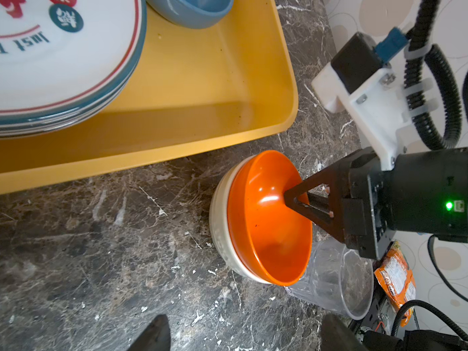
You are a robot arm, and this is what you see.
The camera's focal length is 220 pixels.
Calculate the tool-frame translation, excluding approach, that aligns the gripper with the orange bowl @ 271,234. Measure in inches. Right: 1.2 inches and down: 2.1 inches.
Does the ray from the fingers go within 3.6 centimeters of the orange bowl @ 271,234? No.
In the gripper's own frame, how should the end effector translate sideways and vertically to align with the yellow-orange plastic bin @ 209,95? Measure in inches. Left: 1.5 inches and up: 2.9 inches.
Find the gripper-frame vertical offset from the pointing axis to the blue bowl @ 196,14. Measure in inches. Up: 5.4 inches.
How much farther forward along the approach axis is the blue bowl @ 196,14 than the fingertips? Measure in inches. About 7.7 inches.
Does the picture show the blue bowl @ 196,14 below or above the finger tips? Above.
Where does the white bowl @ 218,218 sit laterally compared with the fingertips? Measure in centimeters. Left: 2.2 centimeters.
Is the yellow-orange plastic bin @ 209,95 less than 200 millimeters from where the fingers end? No.
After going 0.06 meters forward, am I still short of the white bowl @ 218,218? Yes.
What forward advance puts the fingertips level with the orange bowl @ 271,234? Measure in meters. About 0.144 meters.
